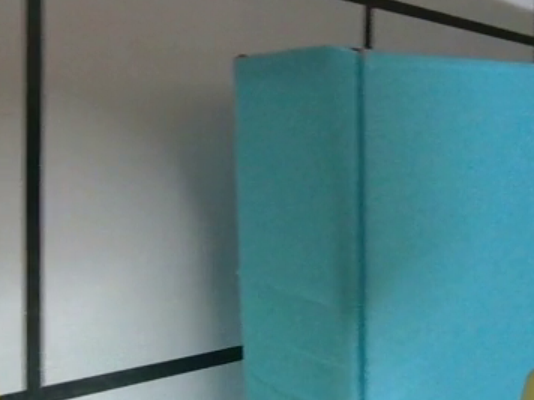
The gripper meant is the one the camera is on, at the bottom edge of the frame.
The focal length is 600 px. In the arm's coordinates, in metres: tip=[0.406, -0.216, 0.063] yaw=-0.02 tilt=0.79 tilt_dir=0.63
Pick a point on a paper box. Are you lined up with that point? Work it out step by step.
Paper box: at (476, 298)
Where the gripper would land if lowered straight down: (111, 330)
Error right in the image ≈ 0.075 m
Error up in the image ≈ 0.004 m
Image right, in the arm's axes = (cos(yaw), sin(yaw)) = (cos(-0.02), sin(-0.02)) = (1.000, -0.020)
Image up, in the arm's axes = (-sin(yaw), cos(yaw)) = (0.020, 1.000)
Move = error right × image right + error up × image up = 0.075 × (1.000, -0.020) + 0.004 × (0.020, 1.000) = (0.075, 0.003) m
Target = tip + move = (0.406, -0.216) + (0.075, 0.003) = (0.481, -0.213) m
Length of the move = √(0.075² + 0.003²) = 0.075 m
Lined up (within 0.02 m)? 0.075 ≥ 0.02, so no
